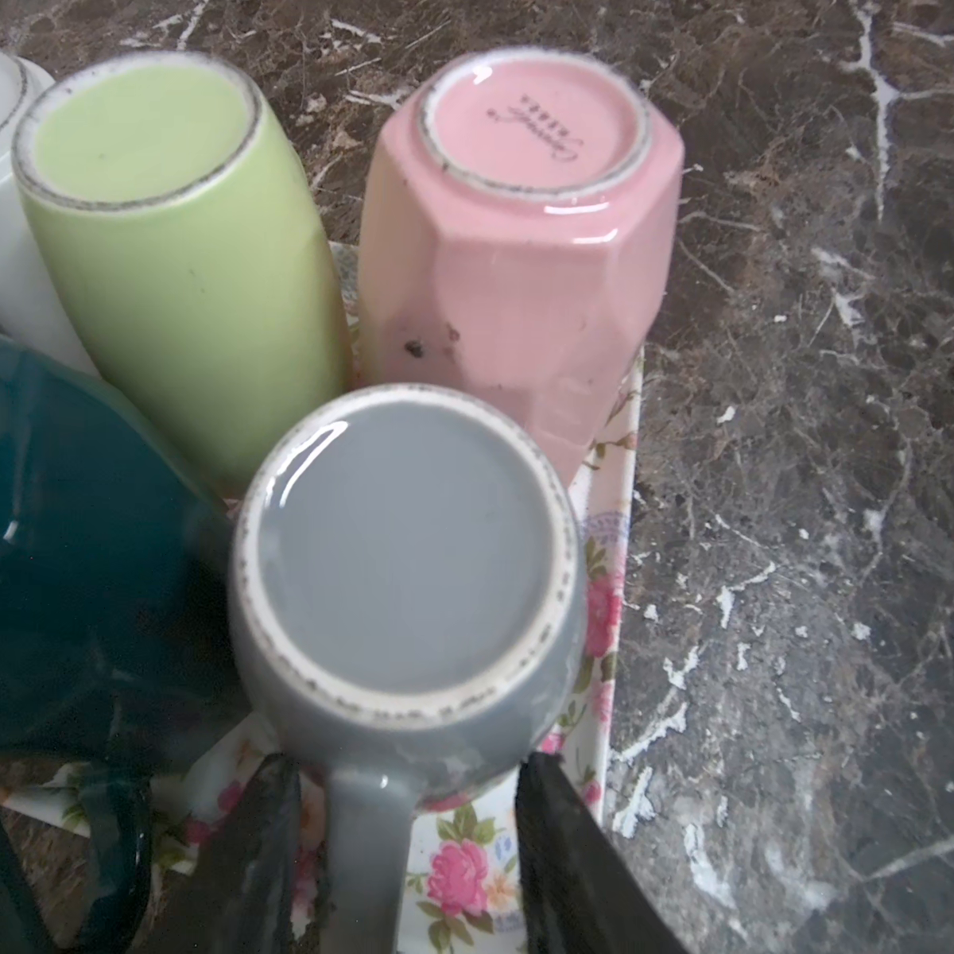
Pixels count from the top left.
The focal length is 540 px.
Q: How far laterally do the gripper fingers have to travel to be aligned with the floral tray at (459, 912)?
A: right 14 mm
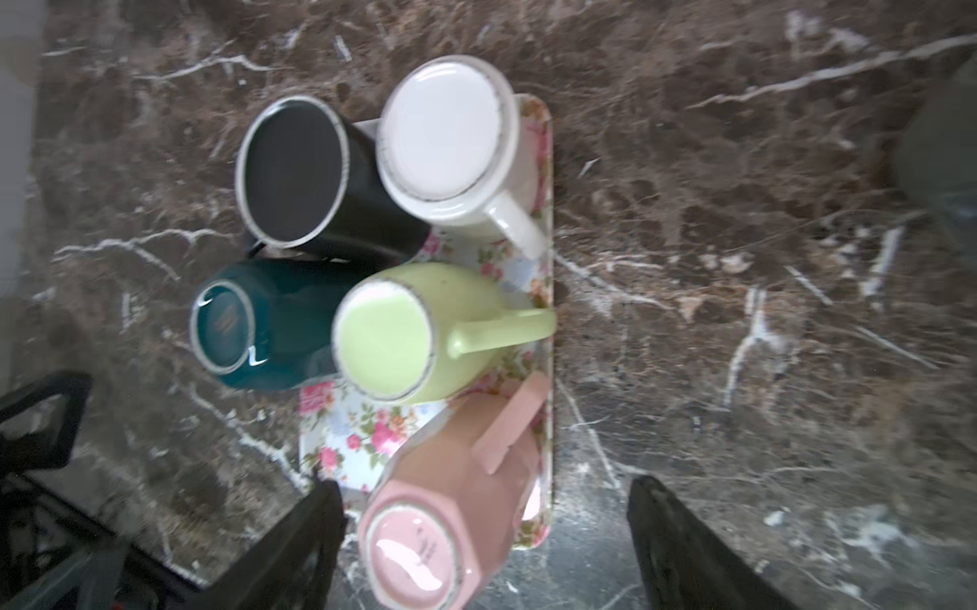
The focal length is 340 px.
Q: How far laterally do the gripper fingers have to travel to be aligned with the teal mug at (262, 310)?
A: left 117 mm
